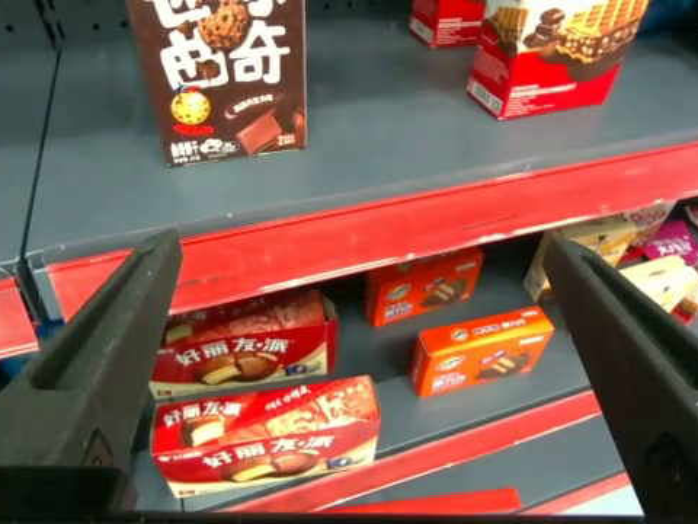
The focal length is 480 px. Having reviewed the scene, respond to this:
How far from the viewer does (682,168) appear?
363 millimetres

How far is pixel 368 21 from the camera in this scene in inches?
20.30

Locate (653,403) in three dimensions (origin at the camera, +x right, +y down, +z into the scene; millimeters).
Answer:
(53, 25, 84)

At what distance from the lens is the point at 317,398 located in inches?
20.40

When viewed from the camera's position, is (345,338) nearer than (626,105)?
No

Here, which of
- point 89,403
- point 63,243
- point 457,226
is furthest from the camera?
point 457,226

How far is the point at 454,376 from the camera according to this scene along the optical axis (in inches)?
25.18

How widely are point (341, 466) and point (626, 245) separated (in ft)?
1.686

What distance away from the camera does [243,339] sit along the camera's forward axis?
1.928 ft

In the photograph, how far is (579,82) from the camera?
35.8 cm

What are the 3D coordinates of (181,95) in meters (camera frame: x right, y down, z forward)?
(-0.096, -0.095, 0.267)

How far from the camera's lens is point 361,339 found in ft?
2.309

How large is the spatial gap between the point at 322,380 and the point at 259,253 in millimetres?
420

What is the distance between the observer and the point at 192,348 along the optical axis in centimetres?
57.9

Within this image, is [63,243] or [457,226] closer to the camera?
[63,243]

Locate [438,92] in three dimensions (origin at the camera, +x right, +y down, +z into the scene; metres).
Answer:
(0.073, -0.139, 0.392)

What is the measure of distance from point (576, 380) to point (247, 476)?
46.6 centimetres

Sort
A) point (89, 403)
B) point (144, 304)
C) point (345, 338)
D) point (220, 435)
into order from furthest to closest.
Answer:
point (345, 338), point (220, 435), point (144, 304), point (89, 403)

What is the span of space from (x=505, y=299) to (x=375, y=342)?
238 millimetres

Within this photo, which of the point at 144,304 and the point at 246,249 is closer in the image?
the point at 144,304

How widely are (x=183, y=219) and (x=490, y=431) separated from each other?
528 millimetres

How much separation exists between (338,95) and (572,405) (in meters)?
0.544

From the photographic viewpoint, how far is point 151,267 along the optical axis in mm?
104
